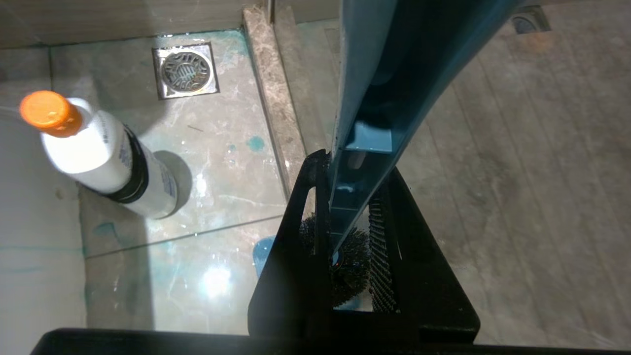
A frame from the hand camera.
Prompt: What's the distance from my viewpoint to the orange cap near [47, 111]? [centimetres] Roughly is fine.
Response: 23 centimetres

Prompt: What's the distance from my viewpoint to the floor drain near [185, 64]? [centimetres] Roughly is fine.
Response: 55 centimetres

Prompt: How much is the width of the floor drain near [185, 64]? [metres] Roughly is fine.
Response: 0.10 metres

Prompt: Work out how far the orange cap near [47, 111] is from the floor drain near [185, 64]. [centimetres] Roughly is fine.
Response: 35 centimetres

